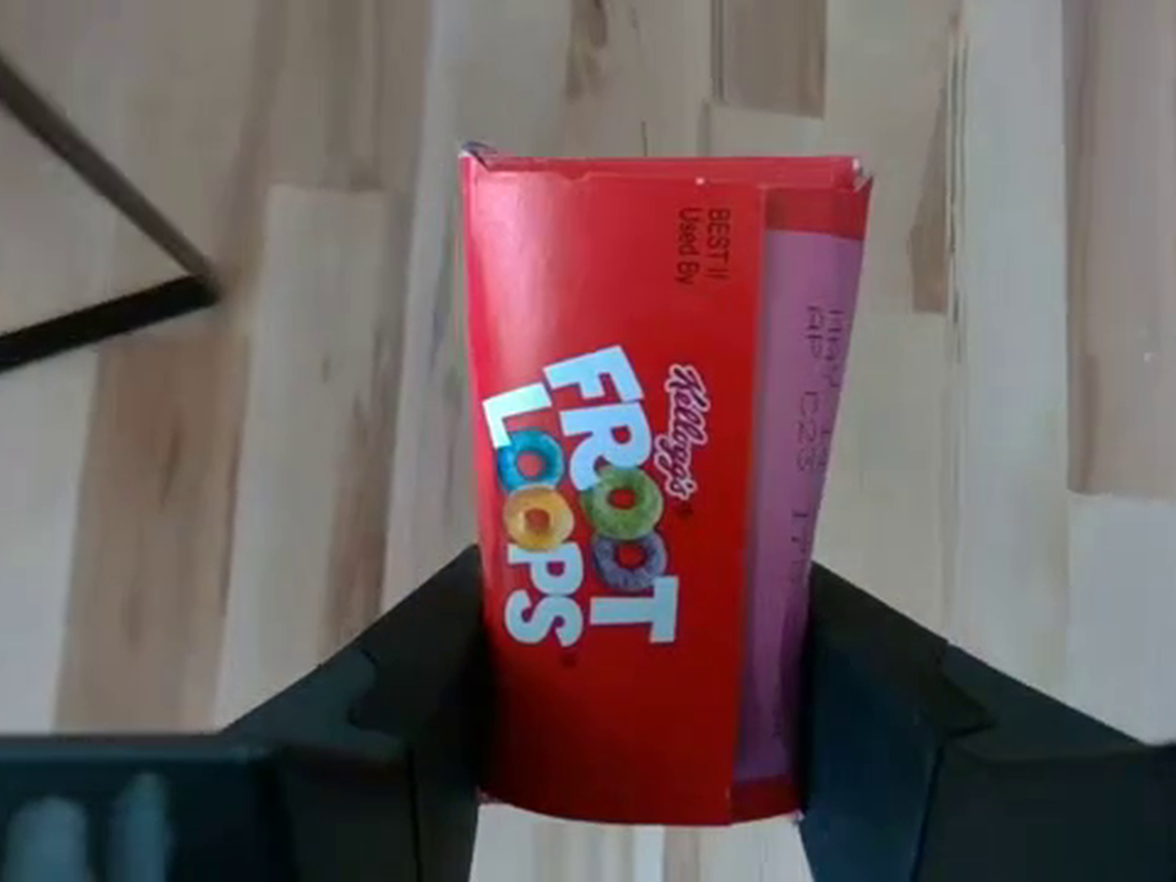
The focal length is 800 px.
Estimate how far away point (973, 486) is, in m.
0.258
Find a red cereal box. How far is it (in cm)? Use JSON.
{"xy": [667, 268], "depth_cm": 7.3}
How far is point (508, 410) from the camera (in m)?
0.077
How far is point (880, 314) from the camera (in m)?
0.260
